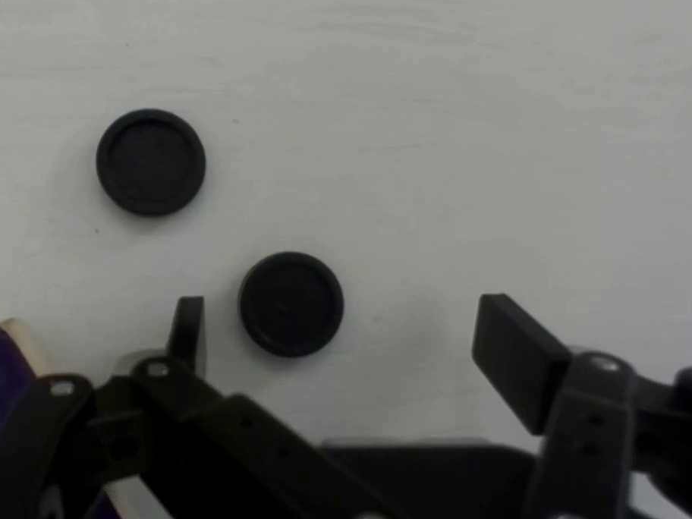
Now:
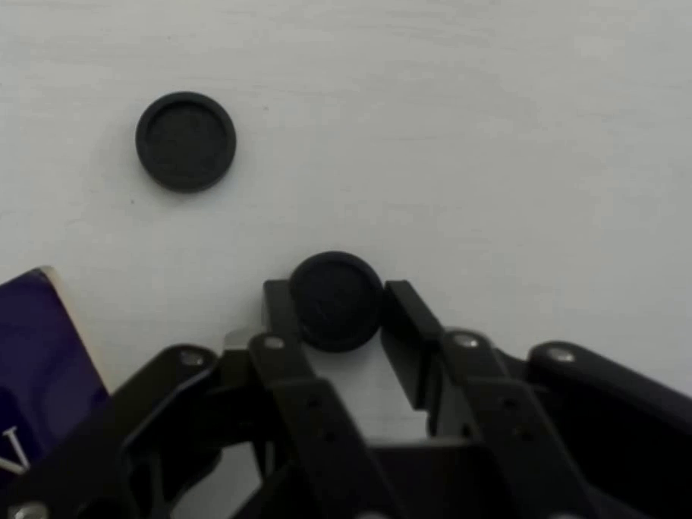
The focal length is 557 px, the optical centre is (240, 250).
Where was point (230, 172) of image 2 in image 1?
[200, 193]
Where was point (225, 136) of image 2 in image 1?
[193, 155]
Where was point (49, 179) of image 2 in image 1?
[4, 209]
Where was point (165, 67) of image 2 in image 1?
[124, 79]
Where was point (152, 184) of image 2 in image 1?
[117, 209]
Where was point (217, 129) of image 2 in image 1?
[184, 148]
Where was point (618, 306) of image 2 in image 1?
[597, 311]
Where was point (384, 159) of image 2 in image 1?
[361, 171]
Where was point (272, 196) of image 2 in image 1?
[246, 215]
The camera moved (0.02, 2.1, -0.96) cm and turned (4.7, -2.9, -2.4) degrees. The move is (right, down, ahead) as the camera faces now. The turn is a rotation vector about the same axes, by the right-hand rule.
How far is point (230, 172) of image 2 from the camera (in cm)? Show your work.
Same point in image 1: (200, 193)
Lens distortion: small
Corrected for the turn = (200, 193) rotated by (-4.7, 2.9, 2.4) degrees = (230, 238)
Shift in y = 238 - 172 = 66 px
Pixels from centre = 238 - 250 = -12 px
Depth = (focal length * move down - pixels from centre * move ahead) / shift = (557 * 2.1 - (-12) * (-0.96)) / 66 = (1169.7 - 11.52) / 66 = 1158.18 / 66 = 17.5 cm
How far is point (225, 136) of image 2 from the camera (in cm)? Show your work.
Same point in image 1: (193, 155)
Lens distortion: small
Corrected for the turn = (193, 155) rotated by (-4.7, 2.9, 2.4) degrees = (225, 200)
Shift in y = 200 - 136 = 64 px
Pixels from centre = 200 - 250 = -50 px
Depth = (focal length * move down - pixels from centre * move ahead) / shift = (557 * 2.1 - (-50) * (-0.96)) / 64 = (1169.7 - 48) / 64 = 1121.7 / 64 = 17.5 cm
